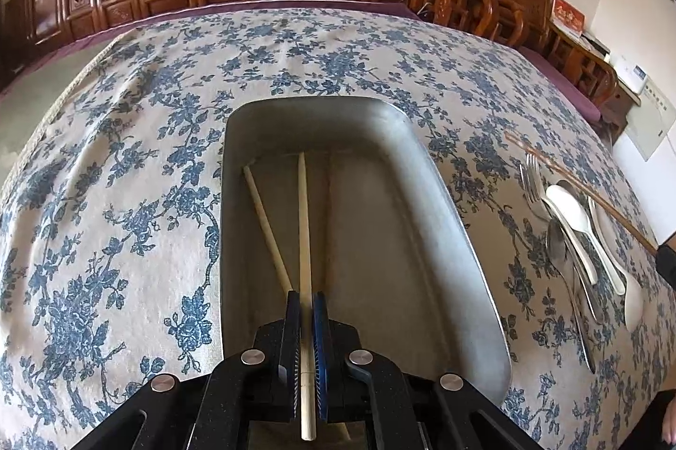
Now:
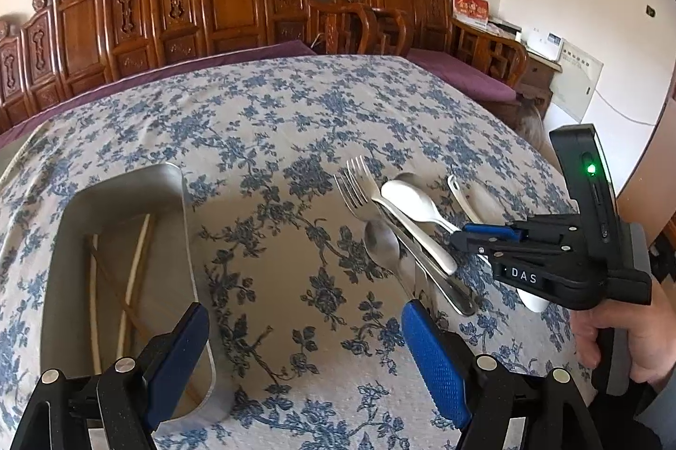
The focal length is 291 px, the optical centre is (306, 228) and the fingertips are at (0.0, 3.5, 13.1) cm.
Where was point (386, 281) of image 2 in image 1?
[557, 280]
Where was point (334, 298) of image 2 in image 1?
[527, 289]
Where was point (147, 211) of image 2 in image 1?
[313, 149]
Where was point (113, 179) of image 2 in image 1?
[298, 100]
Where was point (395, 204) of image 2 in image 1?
[559, 208]
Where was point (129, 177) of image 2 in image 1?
[321, 103]
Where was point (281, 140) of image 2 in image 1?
[451, 109]
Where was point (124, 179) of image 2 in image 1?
[313, 103]
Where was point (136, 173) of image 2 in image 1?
[331, 100]
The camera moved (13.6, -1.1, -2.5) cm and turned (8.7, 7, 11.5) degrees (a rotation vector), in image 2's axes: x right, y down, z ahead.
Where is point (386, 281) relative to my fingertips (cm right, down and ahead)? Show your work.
Match in image 1: (557, 280)
Lens distortion: too large to triangulate
Depth by eye ≈ 22.2 cm
Right of the camera ≈ 6.3 cm
Down from the camera ≈ 4.2 cm
Offset = (right, down, depth) - fingertips = (6.3, 4.2, 22.2) - (0.0, 3.5, 13.1) = (6.3, 0.7, 9.1) cm
Is that point where the fingertips would close? no
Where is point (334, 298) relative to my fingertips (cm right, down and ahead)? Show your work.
Match in image 1: (527, 289)
Lens distortion: too large to triangulate
Depth by eye ≈ 21.1 cm
Right of the camera = (x - centre x) × depth / focal length = (334 - 306) × 21.1 / 291 = 2.0 cm
Down from the camera = (y - centre y) × depth / focal length = (298 - 228) × 21.1 / 291 = 5.1 cm
Offset = (right, down, depth) - fingertips = (2.0, 5.1, 21.1) - (0.0, 3.5, 13.1) = (2.0, 1.6, 8.0) cm
Is that point where the fingertips would close? no
